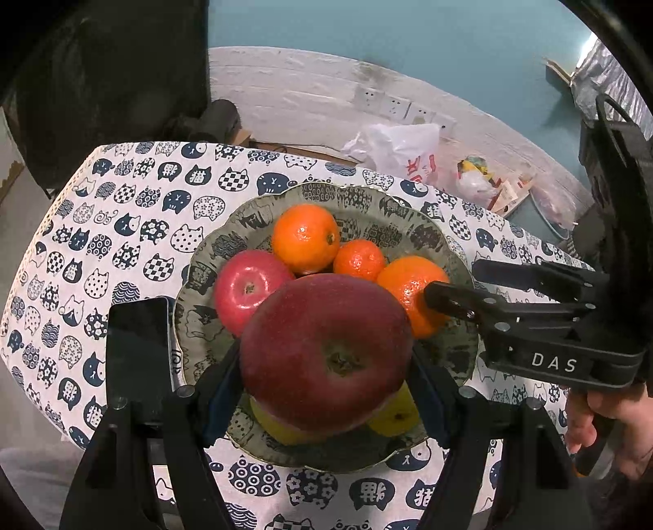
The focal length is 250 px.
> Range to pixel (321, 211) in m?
0.207 m from the camera.
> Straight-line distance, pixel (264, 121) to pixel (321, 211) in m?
Approximately 0.748 m.
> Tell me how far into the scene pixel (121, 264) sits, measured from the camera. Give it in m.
Estimated at 0.219 m.
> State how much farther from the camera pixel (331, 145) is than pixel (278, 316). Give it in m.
About 0.707 m further away.
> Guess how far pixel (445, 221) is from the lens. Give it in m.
0.288 m or so.
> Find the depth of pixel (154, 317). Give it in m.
The depth is 0.196 m.
